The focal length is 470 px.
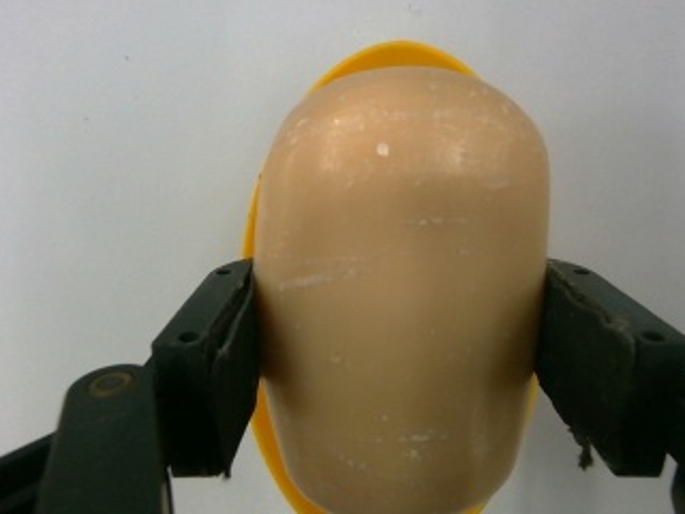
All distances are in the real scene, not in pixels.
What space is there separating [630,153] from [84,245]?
0.677 ft

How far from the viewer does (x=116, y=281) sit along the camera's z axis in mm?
185

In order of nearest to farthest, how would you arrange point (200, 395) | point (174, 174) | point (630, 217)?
point (200, 395) < point (630, 217) < point (174, 174)

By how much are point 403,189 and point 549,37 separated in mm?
125

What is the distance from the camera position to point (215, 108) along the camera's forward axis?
0.589ft

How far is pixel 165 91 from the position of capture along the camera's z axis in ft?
0.60

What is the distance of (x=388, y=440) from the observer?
8.2 cm

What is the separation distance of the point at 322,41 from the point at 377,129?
0.376 ft

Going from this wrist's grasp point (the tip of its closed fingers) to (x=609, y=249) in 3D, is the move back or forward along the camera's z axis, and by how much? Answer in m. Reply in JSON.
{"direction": "forward", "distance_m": 0.043}

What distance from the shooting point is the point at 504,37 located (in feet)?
0.53

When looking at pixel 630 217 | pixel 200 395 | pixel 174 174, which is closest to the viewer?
pixel 200 395

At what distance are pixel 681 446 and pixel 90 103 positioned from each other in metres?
0.21

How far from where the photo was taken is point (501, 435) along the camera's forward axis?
8.8 centimetres

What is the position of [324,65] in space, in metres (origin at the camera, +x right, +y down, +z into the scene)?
(-0.007, -0.071, 0.173)

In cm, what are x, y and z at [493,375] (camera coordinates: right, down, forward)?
(2.8, 2.2, 8.4)

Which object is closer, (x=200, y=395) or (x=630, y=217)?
(x=200, y=395)

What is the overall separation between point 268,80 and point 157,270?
0.278 feet

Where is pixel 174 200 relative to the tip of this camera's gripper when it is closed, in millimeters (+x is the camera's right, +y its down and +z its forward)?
(-79, -29, 69)

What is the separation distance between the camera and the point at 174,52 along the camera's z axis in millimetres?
182

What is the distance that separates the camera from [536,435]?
15.8cm

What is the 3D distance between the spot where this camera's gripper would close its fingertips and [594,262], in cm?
8.5

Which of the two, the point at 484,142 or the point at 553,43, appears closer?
the point at 484,142

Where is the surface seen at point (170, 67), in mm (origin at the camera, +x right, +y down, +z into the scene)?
(-67, -74, 183)

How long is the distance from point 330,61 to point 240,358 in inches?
5.05

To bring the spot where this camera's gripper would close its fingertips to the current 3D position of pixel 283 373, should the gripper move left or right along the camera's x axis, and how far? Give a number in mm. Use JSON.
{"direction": "left", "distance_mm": 25}

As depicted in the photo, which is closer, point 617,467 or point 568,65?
point 617,467

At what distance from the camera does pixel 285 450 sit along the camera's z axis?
96mm
